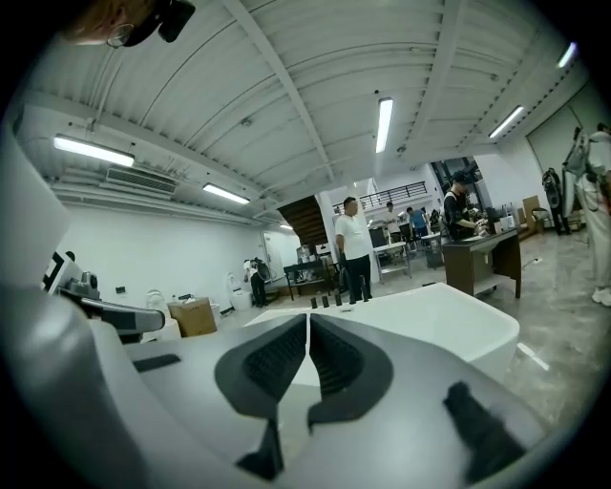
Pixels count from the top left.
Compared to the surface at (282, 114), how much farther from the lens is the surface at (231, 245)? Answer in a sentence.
Taking the surface at (282, 114) as the reference, the surface at (231, 245) is farther away by 2.62 m.

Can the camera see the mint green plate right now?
no

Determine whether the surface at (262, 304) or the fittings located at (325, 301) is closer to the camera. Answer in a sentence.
Between the surface at (262, 304) and the fittings located at (325, 301), the lens is nearest to the fittings located at (325, 301).

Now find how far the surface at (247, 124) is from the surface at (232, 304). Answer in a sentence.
The straight-line distance between the surface at (232, 304) and the surface at (247, 124) is 4.10 m.

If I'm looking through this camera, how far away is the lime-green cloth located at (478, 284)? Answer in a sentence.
I don't see the lime-green cloth anywhere in the frame.

